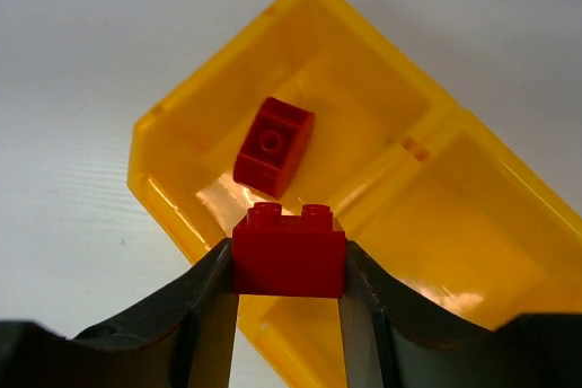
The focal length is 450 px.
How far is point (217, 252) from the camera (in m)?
0.132
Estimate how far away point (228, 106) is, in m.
0.297
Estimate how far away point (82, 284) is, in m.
0.326
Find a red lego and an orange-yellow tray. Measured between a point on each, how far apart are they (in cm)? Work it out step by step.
Red lego: pixel (292, 256), depth: about 12.3 cm
Orange-yellow tray: pixel (370, 165), depth: about 23.4 cm
Gap across the image: about 5.2 cm
Depth gap = 23.4 - 12.3 = 11.1 cm
Total distance = sqrt(gap across the image^2 + depth gap^2) = sqrt(5.2^2 + 11.1^2) = 12.3 cm
